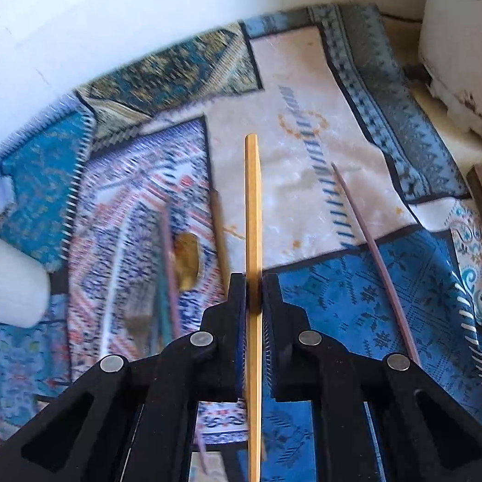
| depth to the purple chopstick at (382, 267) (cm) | 19.7 |
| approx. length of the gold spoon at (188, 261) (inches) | 1.9 |
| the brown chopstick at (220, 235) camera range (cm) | 23.7 |
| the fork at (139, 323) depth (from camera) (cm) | 21.8 |
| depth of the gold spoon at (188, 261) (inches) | 8.9 |
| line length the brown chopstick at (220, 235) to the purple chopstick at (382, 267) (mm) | 133 |
